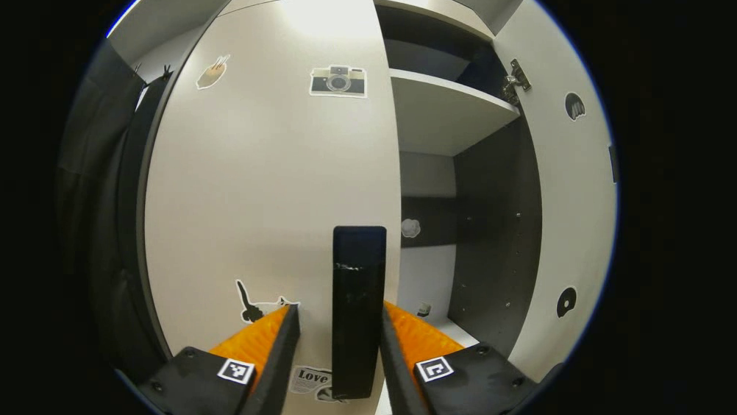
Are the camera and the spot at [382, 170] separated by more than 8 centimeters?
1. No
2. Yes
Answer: 2. Yes
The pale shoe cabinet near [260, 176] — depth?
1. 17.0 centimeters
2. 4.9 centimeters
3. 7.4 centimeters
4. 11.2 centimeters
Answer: 1. 17.0 centimeters
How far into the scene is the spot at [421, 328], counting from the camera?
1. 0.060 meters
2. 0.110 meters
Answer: 2. 0.110 meters
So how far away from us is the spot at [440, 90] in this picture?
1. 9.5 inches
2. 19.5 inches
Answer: 1. 9.5 inches
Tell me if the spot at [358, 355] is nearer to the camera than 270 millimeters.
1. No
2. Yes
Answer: 2. Yes
